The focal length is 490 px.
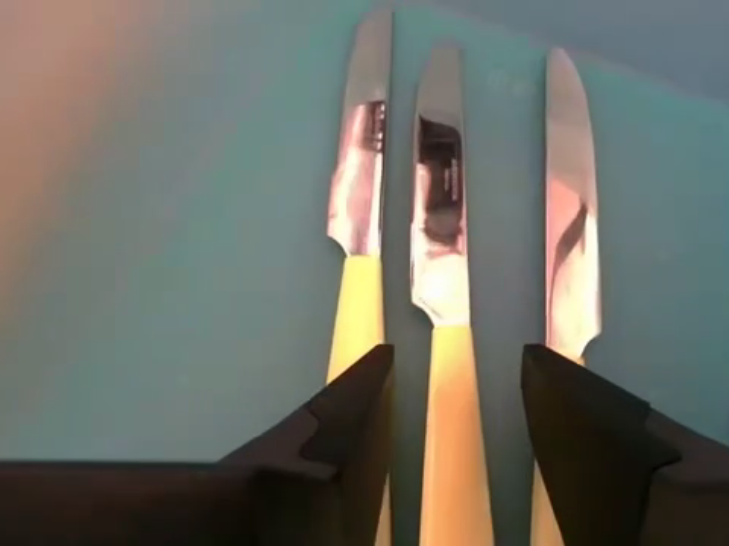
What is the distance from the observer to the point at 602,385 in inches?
3.12

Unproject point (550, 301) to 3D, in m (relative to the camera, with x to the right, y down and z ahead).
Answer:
(0.047, 0.007, 0.120)

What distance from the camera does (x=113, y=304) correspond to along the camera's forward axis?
0.14 meters

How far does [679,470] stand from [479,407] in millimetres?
61

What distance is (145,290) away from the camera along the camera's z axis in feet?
0.46

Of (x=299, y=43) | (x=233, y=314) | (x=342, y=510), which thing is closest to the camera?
(x=342, y=510)

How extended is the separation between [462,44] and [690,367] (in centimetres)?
11.9

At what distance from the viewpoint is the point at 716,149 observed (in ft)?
0.46

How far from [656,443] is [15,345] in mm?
154

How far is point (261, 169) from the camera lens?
0.491ft

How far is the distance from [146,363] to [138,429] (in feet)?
0.06

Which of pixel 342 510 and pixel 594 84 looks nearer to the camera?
pixel 342 510

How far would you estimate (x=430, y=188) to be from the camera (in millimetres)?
136

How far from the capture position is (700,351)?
0.392ft

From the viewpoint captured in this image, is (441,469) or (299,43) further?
(299,43)

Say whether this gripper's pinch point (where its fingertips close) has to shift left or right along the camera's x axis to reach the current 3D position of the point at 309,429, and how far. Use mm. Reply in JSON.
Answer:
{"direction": "left", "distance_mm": 28}

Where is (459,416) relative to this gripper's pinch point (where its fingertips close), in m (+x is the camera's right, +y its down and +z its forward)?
(0.001, 0.013, 0.003)

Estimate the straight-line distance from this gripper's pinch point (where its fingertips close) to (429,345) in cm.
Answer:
1.5

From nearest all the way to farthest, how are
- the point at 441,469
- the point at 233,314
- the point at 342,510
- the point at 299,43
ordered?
the point at 342,510 → the point at 441,469 → the point at 233,314 → the point at 299,43

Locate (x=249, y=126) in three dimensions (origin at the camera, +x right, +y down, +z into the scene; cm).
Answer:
(-3.5, -4.6, 15.8)

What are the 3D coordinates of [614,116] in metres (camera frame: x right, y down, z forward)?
(0.079, -0.050, 0.148)

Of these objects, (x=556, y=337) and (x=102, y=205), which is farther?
(x=102, y=205)

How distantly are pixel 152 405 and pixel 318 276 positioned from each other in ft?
0.17

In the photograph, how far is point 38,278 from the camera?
0.15 meters

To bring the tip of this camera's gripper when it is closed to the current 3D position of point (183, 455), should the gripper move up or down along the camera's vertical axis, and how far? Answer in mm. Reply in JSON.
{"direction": "down", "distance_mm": 25}

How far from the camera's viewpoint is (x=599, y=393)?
7.6 cm

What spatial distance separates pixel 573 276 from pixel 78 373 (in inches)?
5.20
